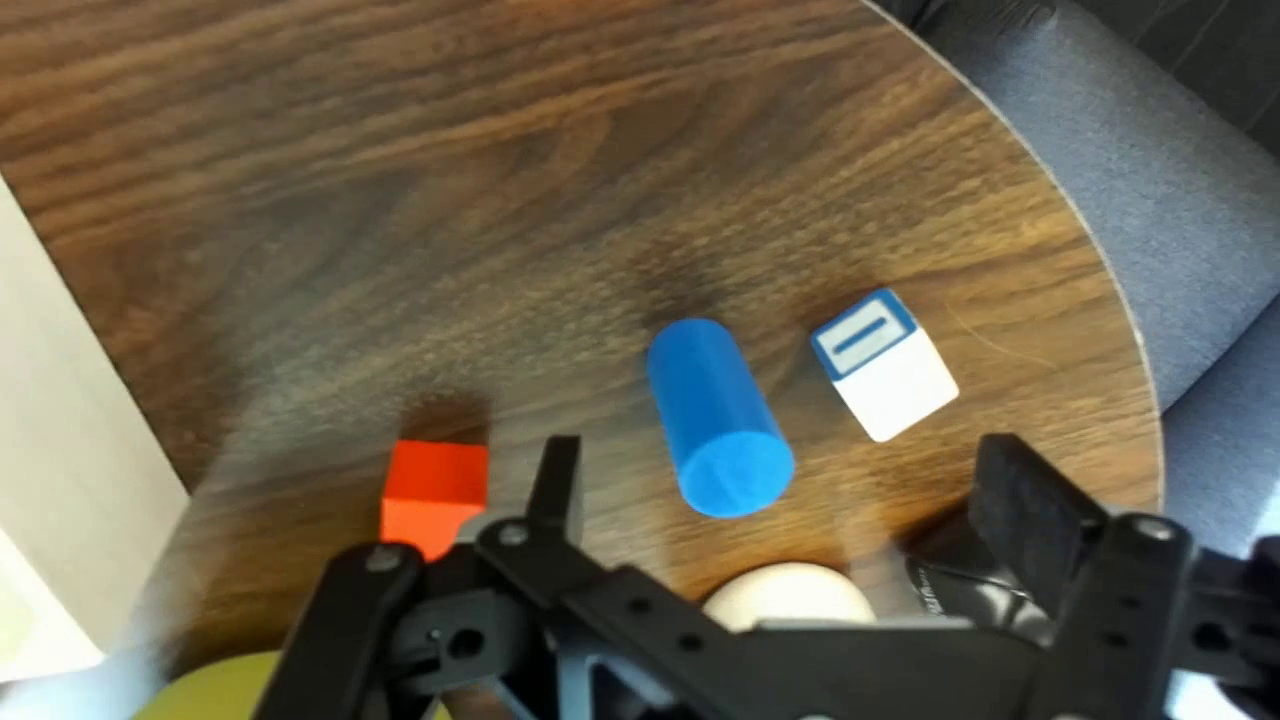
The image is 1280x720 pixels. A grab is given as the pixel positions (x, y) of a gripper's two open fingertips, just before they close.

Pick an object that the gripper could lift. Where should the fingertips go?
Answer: [[801, 394], [941, 304]]

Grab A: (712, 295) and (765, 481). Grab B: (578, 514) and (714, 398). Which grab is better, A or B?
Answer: A

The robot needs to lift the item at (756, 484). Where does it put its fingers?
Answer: [[626, 437], [795, 375]]

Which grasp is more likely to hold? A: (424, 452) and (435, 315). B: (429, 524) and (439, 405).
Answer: B

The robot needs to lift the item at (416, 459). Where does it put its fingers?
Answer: [[354, 468], [519, 472]]

